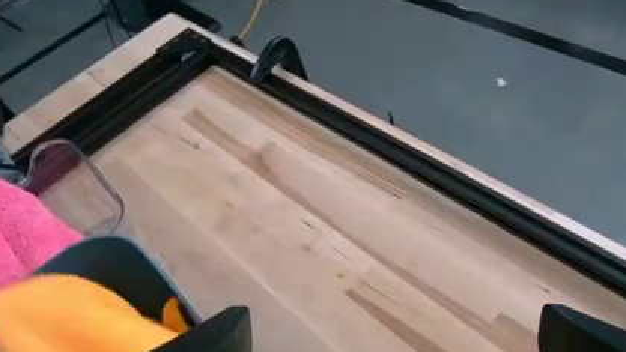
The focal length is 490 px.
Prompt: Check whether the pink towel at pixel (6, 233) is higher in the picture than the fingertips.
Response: yes

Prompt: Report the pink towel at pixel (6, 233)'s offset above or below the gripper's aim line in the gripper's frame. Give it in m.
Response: 0.084 meters down

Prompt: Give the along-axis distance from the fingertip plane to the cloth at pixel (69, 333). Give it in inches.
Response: approx. 4.3 inches

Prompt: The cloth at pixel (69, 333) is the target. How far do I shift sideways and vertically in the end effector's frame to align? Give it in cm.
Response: 14.8 centimeters to the left / 6.8 centimeters down

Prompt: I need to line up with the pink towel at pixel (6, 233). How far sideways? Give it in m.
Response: 0.312 meters to the left

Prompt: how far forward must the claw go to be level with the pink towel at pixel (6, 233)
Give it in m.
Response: approx. 0.300 meters

